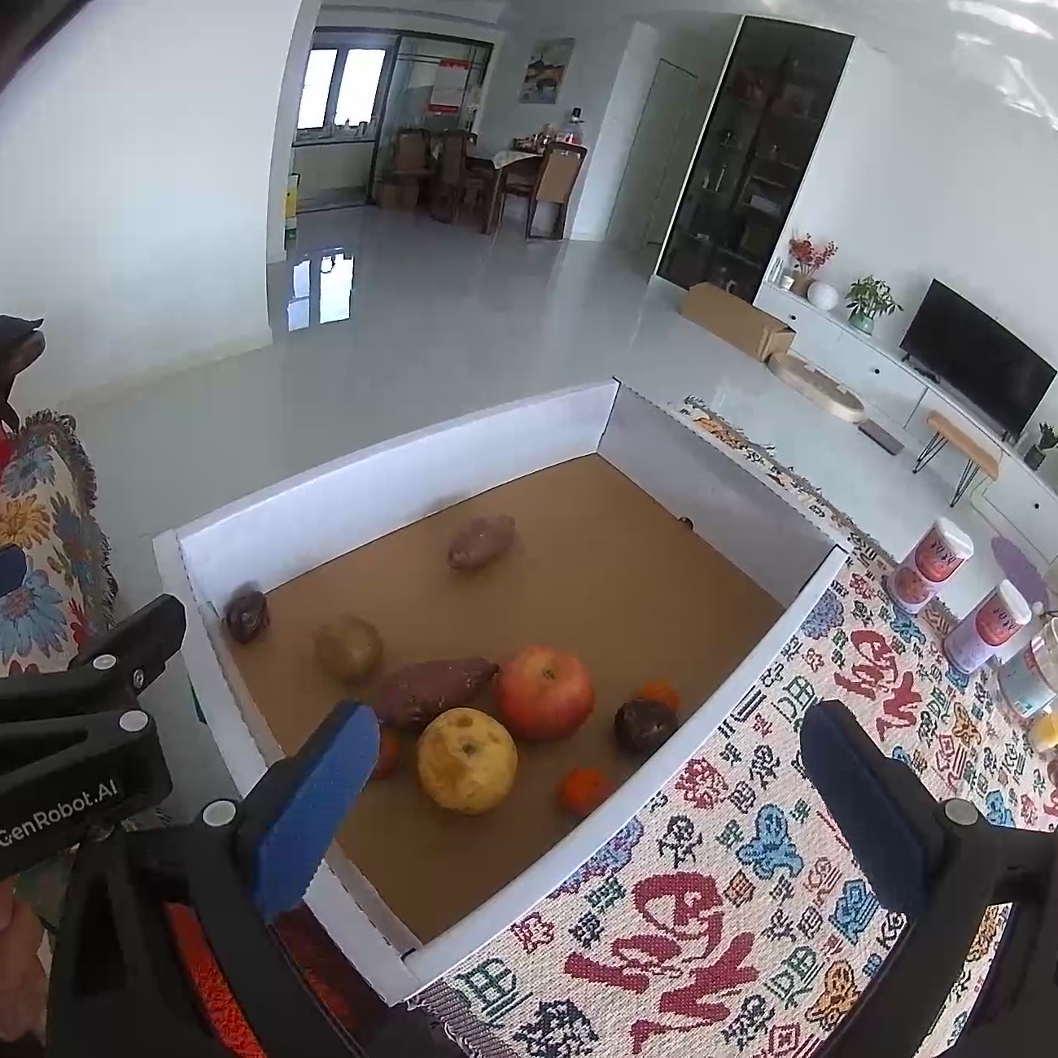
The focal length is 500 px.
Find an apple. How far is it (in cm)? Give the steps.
Location: (544, 684)
Edges: (496, 693), (594, 693)
Size in pixels = 594 - 496 = 98 px
Real size ≈ 6.4 cm
Depth = focal length * real size / size in pixels = 500 * 6.4 / 98 = 32.7 cm
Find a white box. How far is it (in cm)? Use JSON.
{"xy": [309, 519], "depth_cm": 34.1}
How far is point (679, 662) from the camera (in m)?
0.412
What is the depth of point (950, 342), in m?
2.036
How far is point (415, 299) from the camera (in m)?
2.135
